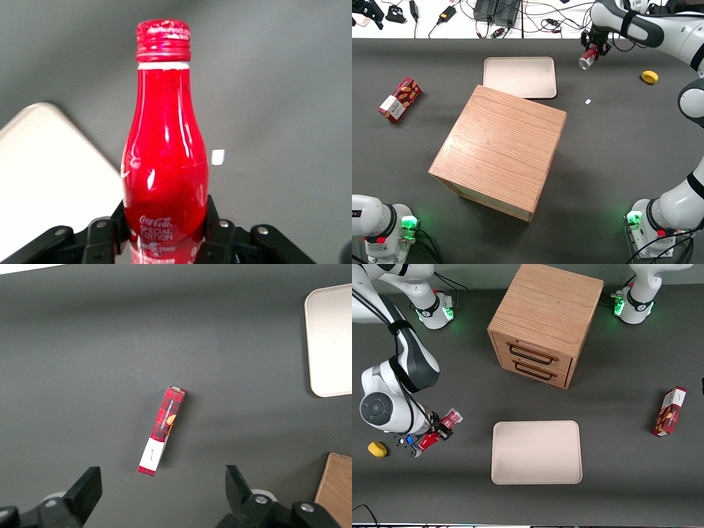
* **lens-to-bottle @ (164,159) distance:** 9.3 cm.
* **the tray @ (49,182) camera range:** 39.4 cm.
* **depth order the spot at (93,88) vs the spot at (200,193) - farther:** The spot at (93,88).
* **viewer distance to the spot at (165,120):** 9.3 cm.
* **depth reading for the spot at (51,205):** 40.4 cm.
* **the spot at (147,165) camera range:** 9.4 cm.
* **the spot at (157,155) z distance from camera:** 9.3 cm.
